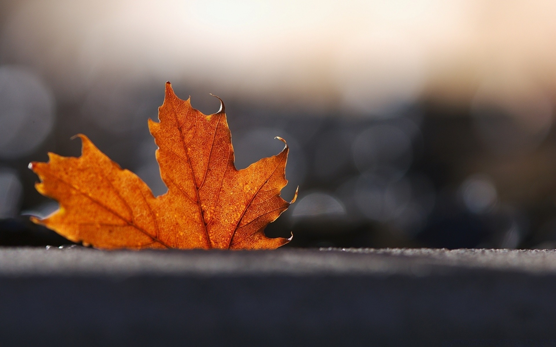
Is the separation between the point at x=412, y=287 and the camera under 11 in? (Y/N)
Y

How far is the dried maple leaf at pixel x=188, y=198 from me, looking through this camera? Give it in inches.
approximately 9.6 in

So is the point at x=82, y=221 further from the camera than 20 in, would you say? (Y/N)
N

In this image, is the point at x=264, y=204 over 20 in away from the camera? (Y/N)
N

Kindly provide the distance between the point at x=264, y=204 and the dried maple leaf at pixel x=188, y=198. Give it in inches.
approximately 1.0 in

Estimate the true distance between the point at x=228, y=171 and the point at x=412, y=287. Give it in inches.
approximately 3.8 in

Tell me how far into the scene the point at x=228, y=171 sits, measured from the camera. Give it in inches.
approximately 9.5 in

